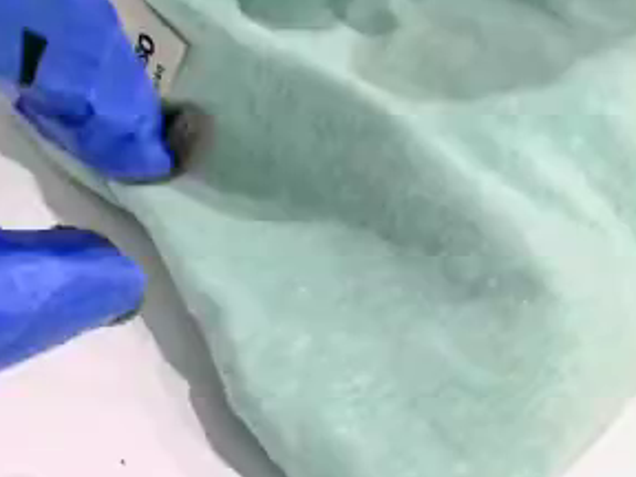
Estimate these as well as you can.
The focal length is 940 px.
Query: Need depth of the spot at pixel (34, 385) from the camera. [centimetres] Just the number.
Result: 14.5
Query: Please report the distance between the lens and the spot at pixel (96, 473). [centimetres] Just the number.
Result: 13.8
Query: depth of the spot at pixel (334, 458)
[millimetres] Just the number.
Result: 129
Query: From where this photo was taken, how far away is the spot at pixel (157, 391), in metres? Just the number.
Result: 0.150
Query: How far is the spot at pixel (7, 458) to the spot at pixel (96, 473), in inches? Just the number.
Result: 0.5
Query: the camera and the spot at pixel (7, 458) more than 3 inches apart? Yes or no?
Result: yes
